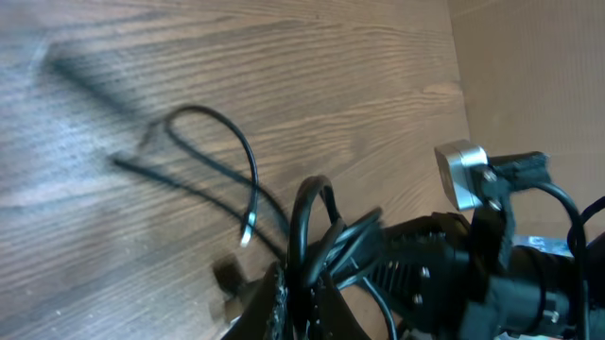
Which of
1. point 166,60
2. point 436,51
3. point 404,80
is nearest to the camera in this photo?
point 166,60

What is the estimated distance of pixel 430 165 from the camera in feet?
2.10

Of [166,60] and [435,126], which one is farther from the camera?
[435,126]

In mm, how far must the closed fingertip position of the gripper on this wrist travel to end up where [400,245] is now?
136

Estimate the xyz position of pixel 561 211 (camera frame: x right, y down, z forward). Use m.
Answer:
(0.647, 0.101, 0.760)

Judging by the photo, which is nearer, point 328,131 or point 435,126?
point 328,131

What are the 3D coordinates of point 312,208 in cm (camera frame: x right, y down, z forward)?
(1.1, 4.6, 38.3)

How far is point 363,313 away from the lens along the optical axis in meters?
0.44

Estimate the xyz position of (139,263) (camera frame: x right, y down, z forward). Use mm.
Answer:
(-129, 73, 240)

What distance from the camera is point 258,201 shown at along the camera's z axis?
0.33m

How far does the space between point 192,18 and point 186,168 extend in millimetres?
140

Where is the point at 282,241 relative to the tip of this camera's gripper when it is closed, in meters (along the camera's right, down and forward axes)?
(-0.023, 0.045, 0.249)

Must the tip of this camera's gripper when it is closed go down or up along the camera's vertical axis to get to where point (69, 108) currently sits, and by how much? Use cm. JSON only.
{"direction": "up", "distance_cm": 7.8}

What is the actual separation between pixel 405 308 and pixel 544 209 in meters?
0.79

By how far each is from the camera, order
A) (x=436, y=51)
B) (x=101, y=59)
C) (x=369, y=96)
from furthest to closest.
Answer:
(x=436, y=51)
(x=369, y=96)
(x=101, y=59)

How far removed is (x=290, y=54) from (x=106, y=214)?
26.2 centimetres

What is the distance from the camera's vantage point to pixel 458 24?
0.77 meters

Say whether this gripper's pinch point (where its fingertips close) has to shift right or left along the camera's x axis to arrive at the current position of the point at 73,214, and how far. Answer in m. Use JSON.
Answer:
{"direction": "left", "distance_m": 0.159}

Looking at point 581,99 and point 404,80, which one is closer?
point 404,80

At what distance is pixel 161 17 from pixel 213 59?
2.16 inches

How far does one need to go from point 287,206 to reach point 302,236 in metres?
0.26

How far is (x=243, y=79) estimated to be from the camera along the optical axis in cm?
32.0

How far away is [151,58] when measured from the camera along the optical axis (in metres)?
0.26

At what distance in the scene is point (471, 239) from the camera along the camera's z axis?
0.681 ft

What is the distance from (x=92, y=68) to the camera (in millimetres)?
225

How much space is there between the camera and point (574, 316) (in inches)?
7.59

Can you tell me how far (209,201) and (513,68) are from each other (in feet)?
2.58
